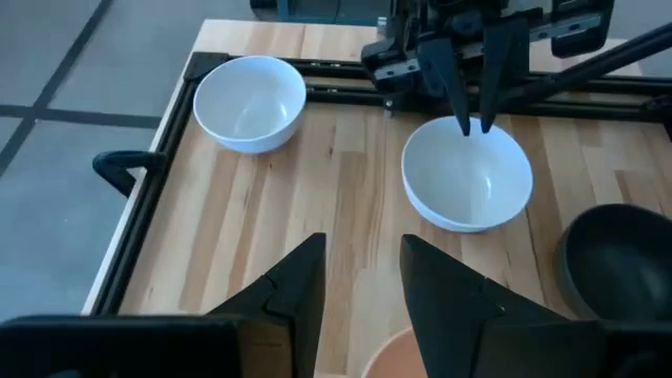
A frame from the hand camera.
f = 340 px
With x growing to the right, is centre_x minus the white bowl at (465, 172)'s x less than zero? Yes
For the longest reach from an image edge to the black bowl at (614, 246), should the arm enter from the right or left edge? Left
In a left-to-right mirrored copy of this picture, which half holds the part of the black bowl at (614, 246): left or right? Left
